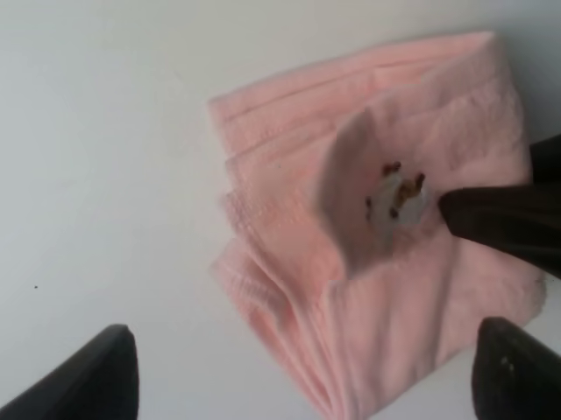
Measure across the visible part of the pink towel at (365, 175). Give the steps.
Real size: about 14.7 cm
Endpoints: (346, 56), (401, 393)
Apparent size = sqrt((401 - 346)^2 + (393 - 56)^2) = 341 px
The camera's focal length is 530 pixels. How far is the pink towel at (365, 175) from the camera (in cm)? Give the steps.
Distance = focal length * real size / apparent size = 530 * 14.7 / 341 = 22.8 cm
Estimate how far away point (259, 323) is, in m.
0.245
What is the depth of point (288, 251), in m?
0.234
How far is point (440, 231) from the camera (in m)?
0.219
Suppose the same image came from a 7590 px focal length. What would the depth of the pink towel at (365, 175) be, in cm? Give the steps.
Distance = focal length * real size / apparent size = 7590 * 14.7 / 341 = 327.2 cm
